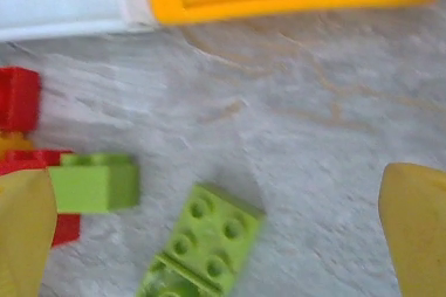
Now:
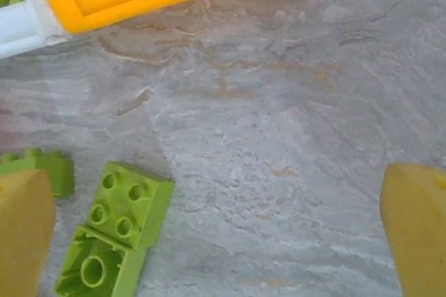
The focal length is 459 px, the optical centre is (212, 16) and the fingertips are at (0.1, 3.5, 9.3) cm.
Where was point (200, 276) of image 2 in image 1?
out of view
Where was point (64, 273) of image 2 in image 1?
out of view
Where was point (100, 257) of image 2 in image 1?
[178, 293]
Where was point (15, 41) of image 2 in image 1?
[89, 21]
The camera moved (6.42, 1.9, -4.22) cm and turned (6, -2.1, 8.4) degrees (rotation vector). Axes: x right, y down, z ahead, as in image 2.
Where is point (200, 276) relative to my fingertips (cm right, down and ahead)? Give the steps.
In image 1: out of view, so can't triangulate
Depth by eye ≈ 21.3 cm
Right of the camera = (x - centre x) · depth / focal length = (200 - 212) · 21.3 / 459 = -0.6 cm
Down from the camera = (y - centre y) · depth / focal length = (276 - 16) · 21.3 / 459 = 12.1 cm
From the fingertips = (right, down, depth) - fingertips = (-0.6, 12.1, 21.3) - (0.1, 3.5, 9.3) = (-0.7, 8.6, 12.0) cm
Between the fingers? no
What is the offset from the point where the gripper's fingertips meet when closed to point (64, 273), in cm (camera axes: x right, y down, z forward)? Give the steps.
In image 1: out of view, so can't triangulate
Depth by eye ≈ 21.6 cm
Right of the camera = (x - centre x) · depth / focal length = (64 - 212) · 21.6 / 459 = -7.0 cm
Down from the camera = (y - centre y) · depth / focal length = (273 - 16) · 21.6 / 459 = 12.1 cm
From the fingertips = (right, down, depth) - fingertips = (-7.0, 12.1, 21.6) - (0.1, 3.5, 9.3) = (-7.1, 8.6, 12.3) cm
Between the fingers? no
